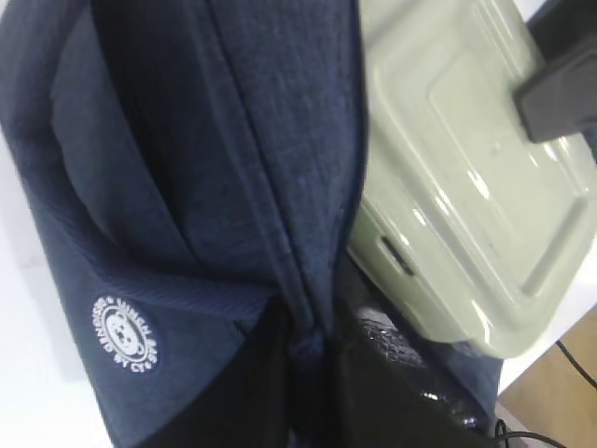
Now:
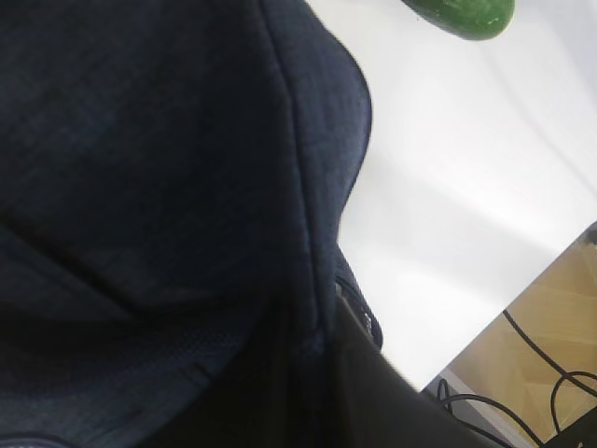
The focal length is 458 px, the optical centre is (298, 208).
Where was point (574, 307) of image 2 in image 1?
out of view
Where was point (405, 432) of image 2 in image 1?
on the gripper
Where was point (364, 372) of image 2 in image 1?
on the gripper
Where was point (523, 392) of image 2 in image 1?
out of view
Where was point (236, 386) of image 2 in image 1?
on the gripper
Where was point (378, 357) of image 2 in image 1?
on the gripper
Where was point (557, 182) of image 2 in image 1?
out of view
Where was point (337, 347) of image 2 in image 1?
on the gripper
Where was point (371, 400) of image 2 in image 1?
on the gripper
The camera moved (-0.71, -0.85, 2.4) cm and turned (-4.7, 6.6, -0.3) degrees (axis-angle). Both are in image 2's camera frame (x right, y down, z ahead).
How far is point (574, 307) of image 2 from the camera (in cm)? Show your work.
Same point in image 1: out of view, so can't triangulate
Estimated depth ≈ 157.0 cm
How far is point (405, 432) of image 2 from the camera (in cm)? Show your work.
Same point in image 1: it moves with the camera, so can't triangulate
Estimated depth ≈ 6.4 cm
